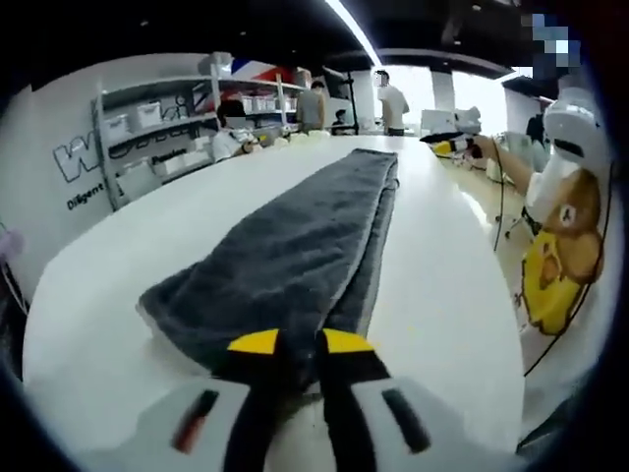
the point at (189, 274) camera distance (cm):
16
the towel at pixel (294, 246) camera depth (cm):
20
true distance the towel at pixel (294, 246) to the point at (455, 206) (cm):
27
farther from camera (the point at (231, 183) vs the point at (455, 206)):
point at (231, 183)
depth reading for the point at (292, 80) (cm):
429
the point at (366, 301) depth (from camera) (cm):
15
